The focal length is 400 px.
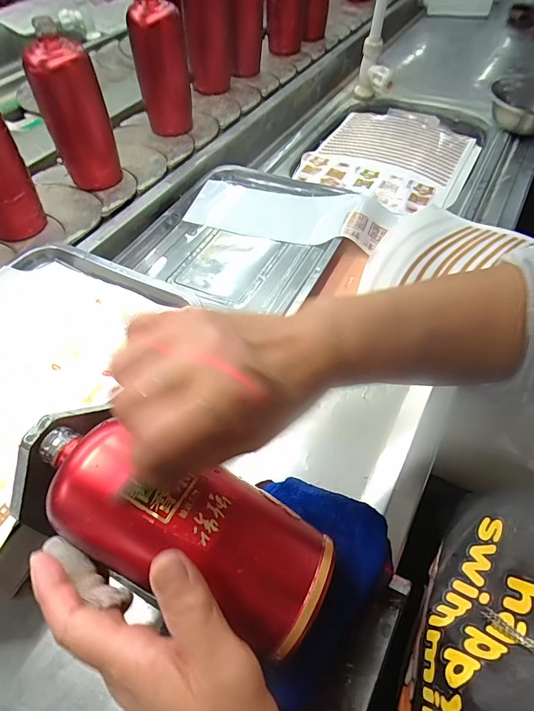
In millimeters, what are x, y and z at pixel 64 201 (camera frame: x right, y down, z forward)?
(-307, -229, 624)

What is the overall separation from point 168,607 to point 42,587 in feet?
0.228

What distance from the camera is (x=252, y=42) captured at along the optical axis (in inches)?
33.93

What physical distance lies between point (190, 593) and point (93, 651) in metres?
0.054

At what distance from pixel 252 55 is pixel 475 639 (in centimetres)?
104.5

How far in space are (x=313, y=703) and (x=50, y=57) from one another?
0.729 meters

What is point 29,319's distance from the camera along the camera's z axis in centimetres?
43.4

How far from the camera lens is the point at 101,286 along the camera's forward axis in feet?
1.495

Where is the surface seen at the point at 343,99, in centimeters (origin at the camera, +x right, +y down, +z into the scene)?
(18.0, -59.4, 98.7)

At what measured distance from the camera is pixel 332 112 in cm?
86.9

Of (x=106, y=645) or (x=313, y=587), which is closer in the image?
(x=106, y=645)

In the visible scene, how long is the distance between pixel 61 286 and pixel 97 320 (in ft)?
0.258

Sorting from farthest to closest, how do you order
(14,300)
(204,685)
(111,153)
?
(111,153), (14,300), (204,685)

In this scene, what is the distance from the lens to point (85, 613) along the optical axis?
0.599ft

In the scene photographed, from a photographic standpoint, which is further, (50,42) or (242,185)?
(242,185)

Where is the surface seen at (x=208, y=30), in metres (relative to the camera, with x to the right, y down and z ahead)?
(-0.108, -0.593, 0.784)

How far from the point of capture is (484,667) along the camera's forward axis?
0.176 meters

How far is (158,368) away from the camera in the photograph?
0.593 ft

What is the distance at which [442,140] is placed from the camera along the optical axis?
88.0cm

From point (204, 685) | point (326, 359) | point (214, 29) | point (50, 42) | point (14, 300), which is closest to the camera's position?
point (204, 685)

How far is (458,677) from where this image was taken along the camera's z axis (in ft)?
0.582

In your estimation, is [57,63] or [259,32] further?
[259,32]

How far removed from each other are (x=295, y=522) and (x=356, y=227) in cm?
44.2
